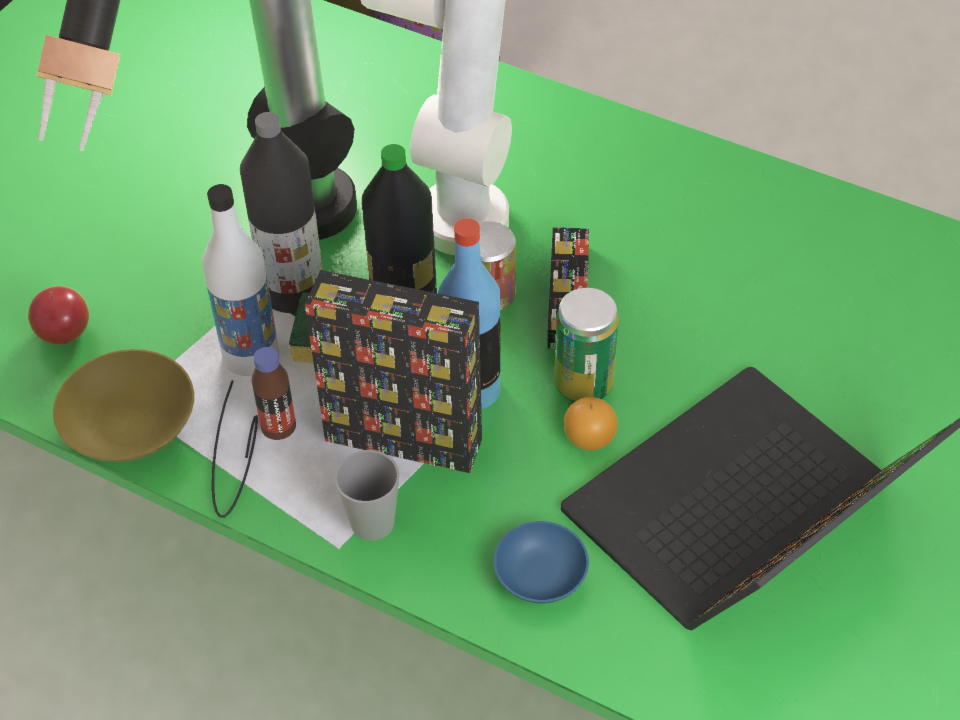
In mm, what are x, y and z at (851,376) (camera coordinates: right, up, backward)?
(487, -22, -2141)

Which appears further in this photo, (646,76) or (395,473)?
(646,76)

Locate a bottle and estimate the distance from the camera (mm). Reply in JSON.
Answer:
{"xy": [399, 225], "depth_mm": 2009}

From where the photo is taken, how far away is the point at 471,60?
2.091 metres

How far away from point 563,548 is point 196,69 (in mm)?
1049

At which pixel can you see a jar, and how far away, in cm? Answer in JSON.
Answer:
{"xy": [585, 344], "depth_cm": 202.1}

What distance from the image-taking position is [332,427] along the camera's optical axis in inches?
80.86

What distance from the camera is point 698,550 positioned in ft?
6.425

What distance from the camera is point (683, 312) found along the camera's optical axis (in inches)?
87.23

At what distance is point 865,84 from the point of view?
145.43 inches

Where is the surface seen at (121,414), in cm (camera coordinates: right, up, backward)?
(-46.3, -7.0, -211.1)

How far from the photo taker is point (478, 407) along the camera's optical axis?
79.13 inches

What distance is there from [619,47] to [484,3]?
5.881 feet

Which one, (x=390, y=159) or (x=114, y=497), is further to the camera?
(x=114, y=497)

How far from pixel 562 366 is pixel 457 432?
179 mm

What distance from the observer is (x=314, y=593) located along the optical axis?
2866 mm

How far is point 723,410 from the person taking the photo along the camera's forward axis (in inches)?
82.41

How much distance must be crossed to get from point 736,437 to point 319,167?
2.191 feet

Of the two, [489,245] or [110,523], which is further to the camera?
[110,523]
